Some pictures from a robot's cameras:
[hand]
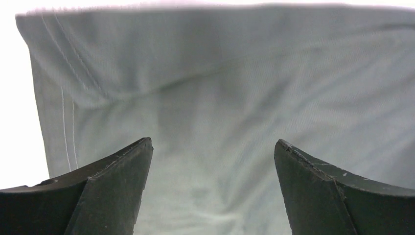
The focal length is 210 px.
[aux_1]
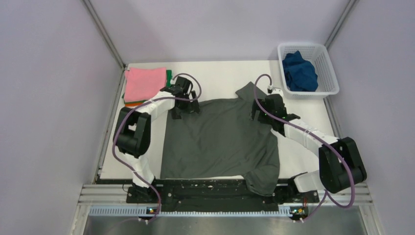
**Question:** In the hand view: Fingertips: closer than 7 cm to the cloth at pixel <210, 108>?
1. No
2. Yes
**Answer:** 2

